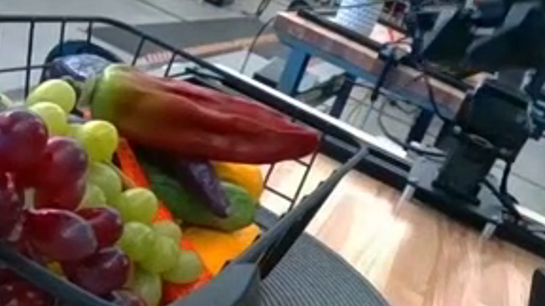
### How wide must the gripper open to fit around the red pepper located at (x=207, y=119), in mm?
43 millimetres, roughly.

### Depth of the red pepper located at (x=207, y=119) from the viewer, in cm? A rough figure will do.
Depth: 34 centimetres.

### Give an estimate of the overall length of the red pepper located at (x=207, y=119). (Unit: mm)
around 126 millimetres

